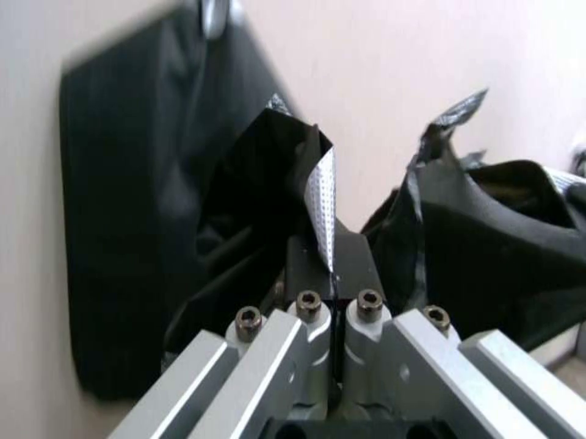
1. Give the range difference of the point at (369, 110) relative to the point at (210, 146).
How much farther the point at (369, 110) is than the point at (210, 146) from the camera: 0.172 meters.
